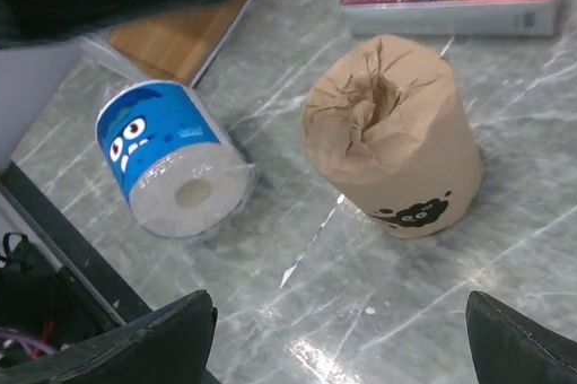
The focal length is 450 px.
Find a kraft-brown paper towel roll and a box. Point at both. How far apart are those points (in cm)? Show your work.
Kraft-brown paper towel roll: at (388, 139), depth ≈ 26.4 cm
Box: at (379, 6), depth ≈ 40.7 cm
Difference across the image ≈ 15.9 cm
Depth difference = 40.7 - 26.4 = 14.3 cm
Straight-line distance = √(difference across the image² + depth difference²) = √(15.9² + 14.3²) = 21.4 cm
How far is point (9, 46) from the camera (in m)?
0.14
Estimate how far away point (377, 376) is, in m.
0.35
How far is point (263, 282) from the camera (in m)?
0.41
